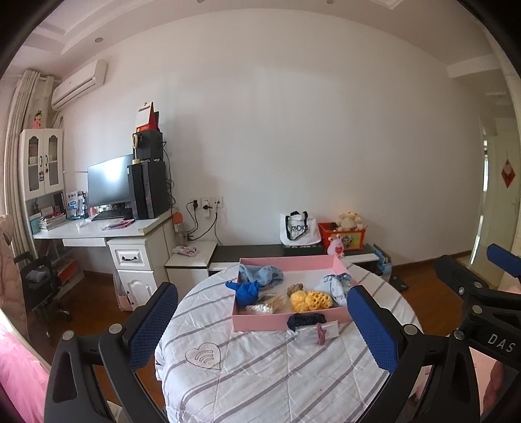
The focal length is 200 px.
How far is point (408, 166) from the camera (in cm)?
149.1
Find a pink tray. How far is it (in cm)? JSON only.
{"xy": [243, 322], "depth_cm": 38.0}
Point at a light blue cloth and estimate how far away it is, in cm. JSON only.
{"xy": [268, 276], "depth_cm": 51.4}
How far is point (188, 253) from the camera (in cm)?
136.7
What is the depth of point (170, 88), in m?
1.256
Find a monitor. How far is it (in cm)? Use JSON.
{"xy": [107, 179], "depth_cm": 130.2}
